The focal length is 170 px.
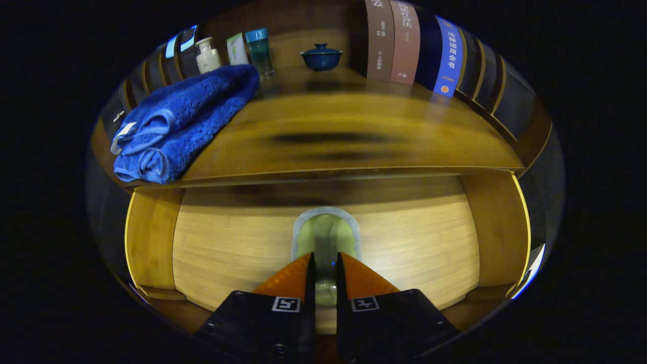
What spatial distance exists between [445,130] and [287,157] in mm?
137

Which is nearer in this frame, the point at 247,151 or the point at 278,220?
the point at 247,151

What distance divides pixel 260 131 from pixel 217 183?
0.054 m

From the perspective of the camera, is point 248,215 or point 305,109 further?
point 248,215

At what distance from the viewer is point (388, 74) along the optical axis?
16.8 cm

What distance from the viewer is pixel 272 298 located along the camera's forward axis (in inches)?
2.45

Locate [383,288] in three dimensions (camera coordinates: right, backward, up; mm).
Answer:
(33, -77, -68)

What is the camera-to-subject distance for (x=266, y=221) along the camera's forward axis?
179 mm

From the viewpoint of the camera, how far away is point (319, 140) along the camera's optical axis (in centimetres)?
10.2

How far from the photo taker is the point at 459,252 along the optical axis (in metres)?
0.146

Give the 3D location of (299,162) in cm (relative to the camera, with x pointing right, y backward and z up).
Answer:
(-1.6, -9.1, 1.7)

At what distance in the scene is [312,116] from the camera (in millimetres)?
119

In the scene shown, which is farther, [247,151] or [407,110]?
[407,110]

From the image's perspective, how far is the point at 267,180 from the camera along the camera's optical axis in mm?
91

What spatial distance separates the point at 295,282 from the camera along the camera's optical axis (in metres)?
0.088

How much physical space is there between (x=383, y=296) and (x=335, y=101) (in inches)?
6.73

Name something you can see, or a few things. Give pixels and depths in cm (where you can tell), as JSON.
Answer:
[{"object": "teal cup", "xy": [260, 50]}, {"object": "dark blue lidded bowl", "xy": [321, 56]}, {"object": "countertop", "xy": [364, 125], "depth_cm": 11.1}, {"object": "open wooden drawer", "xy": [228, 252], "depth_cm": 15.8}, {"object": "white tube", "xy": [237, 48]}, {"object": "folded blue towel", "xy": [186, 116]}]

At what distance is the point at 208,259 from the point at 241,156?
168 mm
